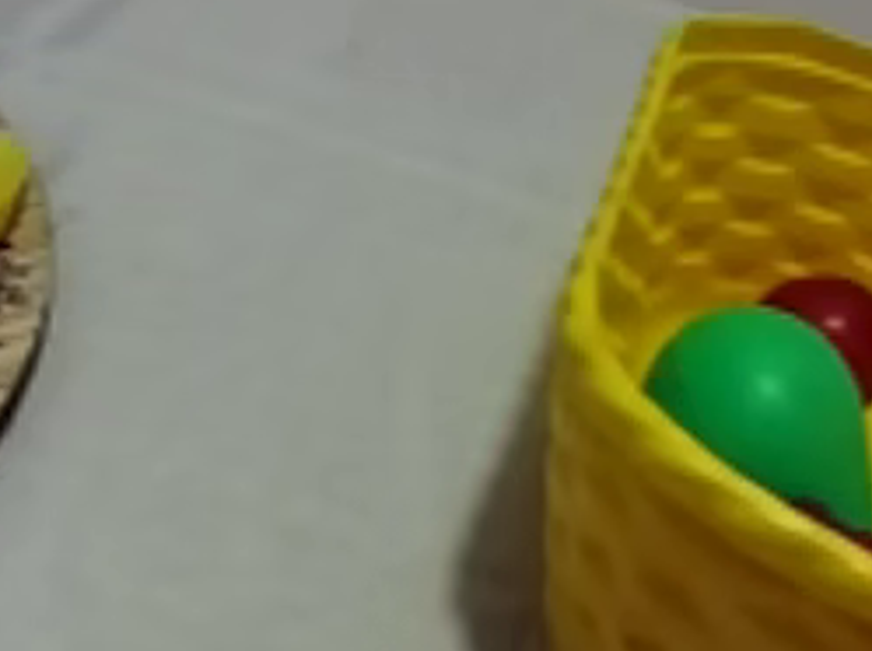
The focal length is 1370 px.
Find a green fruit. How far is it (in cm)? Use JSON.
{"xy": [751, 379], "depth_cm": 33.5}
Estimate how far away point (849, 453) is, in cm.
34.0
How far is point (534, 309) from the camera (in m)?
0.421
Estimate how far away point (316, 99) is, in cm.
47.4
